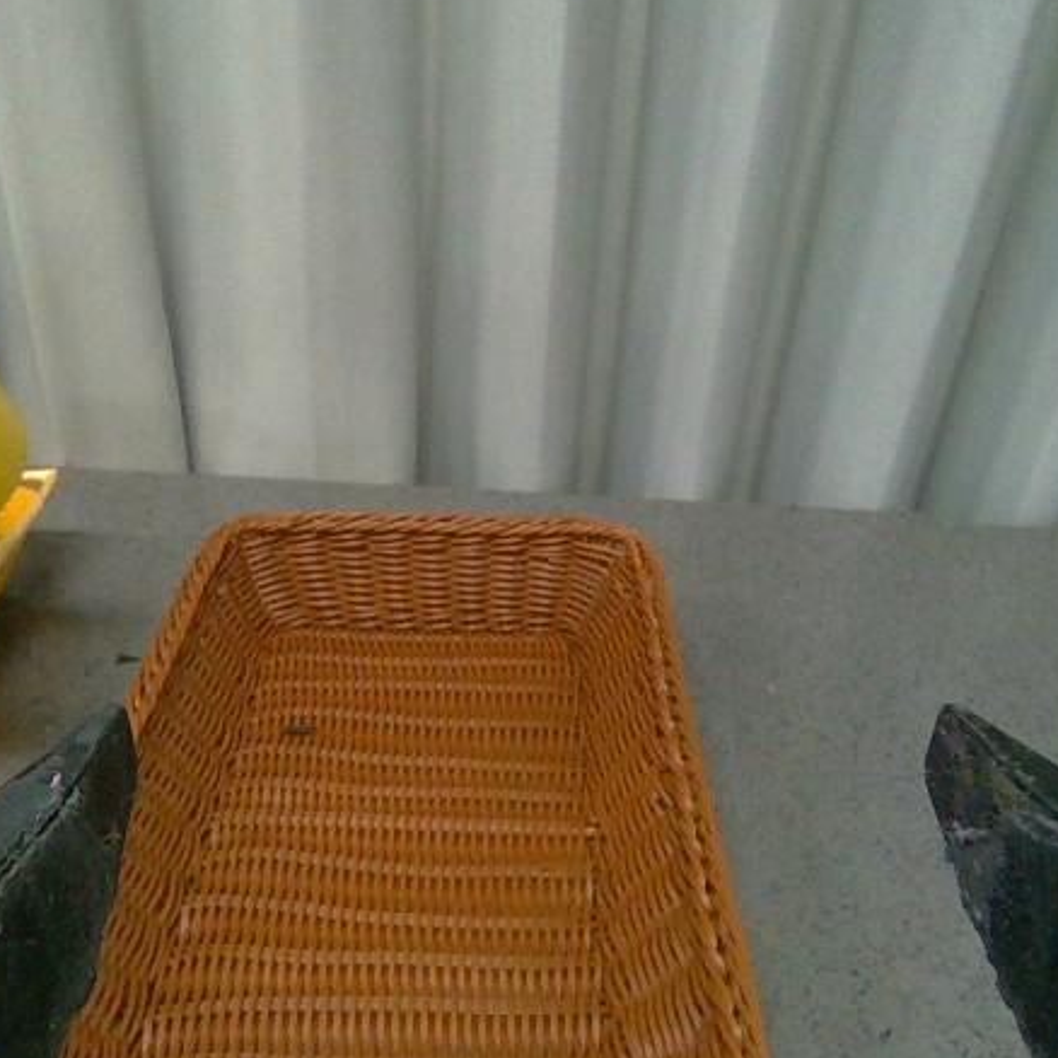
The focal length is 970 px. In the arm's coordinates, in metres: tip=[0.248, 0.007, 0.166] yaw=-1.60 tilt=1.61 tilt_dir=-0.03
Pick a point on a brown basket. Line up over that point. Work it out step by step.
Brown basket: pixel (407, 769)
Where the gripper would land: below the image
Gap right in the image ~ -0.027 m
Gap up in the image ~ 0.262 m
Image right, in the arm's axes = (cos(yaw), sin(yaw)) = (cos(-1.60), sin(-1.60)) = (-0.029, -1.000)
Image up, in the arm's axes = (-sin(yaw), cos(yaw)) = (1.000, -0.029)
Move = gap right * image right + gap up * image up = -0.027 * (-0.029, -1.000) + 0.262 * (1.000, -0.029) = (0.263, 0.019) m
Target = tip + move = (0.248, 0.007) + (0.263, 0.019) = (0.511, 0.026) m
Length of the move = sqrt(0.263**2 + 0.019**2) = 0.264 m
Lined up before moving (within 0.02 m)? 0.264 >= 0.02, so no
